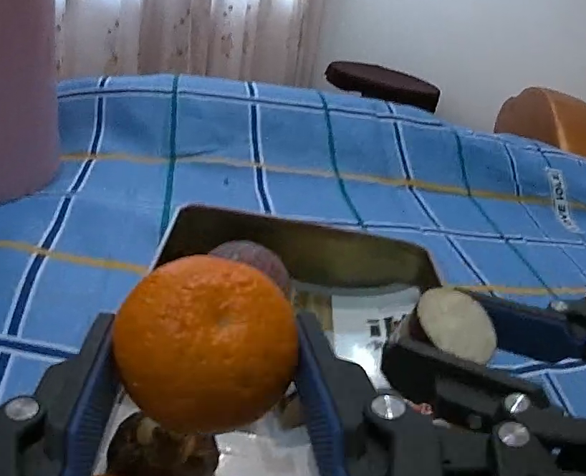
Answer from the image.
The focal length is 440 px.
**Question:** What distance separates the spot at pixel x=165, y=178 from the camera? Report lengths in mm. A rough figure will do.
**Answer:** About 357 millimeters.

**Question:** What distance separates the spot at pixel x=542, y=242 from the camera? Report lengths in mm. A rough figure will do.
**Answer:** About 407 millimeters.

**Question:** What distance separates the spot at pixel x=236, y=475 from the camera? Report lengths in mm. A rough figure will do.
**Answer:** About 159 millimeters.

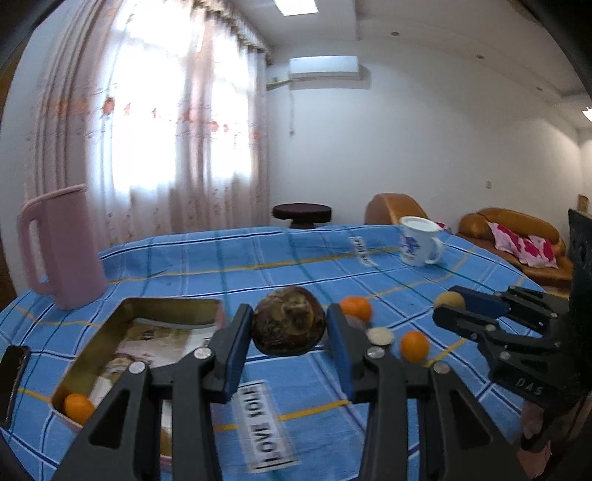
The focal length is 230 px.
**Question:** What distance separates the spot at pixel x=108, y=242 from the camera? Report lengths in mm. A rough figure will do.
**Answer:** About 827 millimeters.

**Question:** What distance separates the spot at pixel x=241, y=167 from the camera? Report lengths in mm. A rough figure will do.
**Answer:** About 2073 millimeters.

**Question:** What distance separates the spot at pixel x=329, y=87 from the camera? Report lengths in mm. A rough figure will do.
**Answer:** About 2116 millimeters.

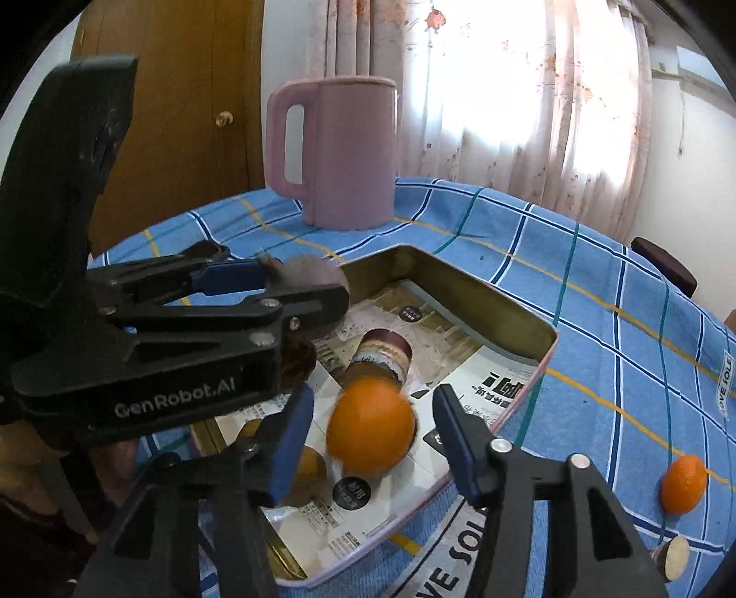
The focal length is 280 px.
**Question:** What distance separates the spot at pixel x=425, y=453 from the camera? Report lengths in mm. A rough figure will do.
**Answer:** About 139 millimeters.

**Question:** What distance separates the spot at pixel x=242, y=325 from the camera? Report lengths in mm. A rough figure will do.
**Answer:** About 85 millimeters.

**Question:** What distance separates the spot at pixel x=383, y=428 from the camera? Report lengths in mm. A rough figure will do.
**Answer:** About 98 millimeters.

